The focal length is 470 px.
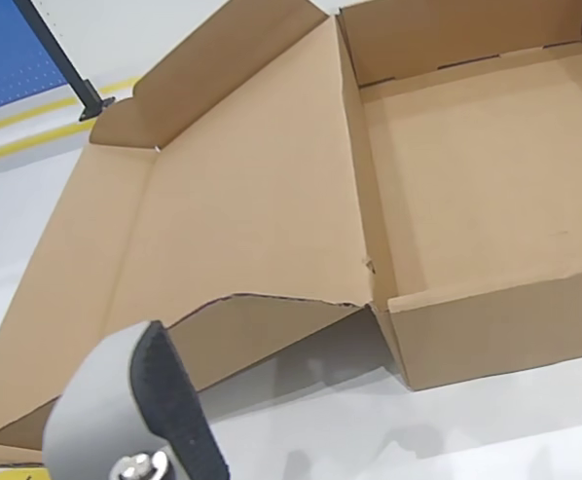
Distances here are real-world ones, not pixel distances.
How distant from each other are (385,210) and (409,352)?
0.147 metres

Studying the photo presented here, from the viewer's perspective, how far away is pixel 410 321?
0.572 ft

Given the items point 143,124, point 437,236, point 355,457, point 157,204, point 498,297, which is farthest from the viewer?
point 143,124

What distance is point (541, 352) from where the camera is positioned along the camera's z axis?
0.192 meters

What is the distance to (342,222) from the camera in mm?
224

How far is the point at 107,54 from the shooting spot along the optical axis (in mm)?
2043

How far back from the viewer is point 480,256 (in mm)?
265

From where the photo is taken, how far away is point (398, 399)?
0.214 metres

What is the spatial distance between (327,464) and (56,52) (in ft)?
6.930

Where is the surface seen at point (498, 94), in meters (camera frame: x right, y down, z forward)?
(0.165, -0.117, 0.378)

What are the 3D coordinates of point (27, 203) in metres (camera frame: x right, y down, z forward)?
(-0.947, -0.120, 1.905)

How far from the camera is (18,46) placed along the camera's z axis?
1956 mm

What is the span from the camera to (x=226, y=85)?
440 mm

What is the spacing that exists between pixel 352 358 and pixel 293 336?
59mm

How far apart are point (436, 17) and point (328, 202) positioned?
0.826 ft

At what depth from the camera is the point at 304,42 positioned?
40.3 cm

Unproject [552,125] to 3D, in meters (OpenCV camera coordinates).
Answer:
(0.187, -0.086, 0.331)

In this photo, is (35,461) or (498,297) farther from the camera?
(35,461)

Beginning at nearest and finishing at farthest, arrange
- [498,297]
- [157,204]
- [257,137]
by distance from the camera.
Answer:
[498,297], [257,137], [157,204]

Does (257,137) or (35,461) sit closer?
(35,461)

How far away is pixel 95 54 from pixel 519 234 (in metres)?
2.075

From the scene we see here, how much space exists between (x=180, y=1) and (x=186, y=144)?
68.33 inches

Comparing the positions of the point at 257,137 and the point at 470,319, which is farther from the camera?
the point at 257,137
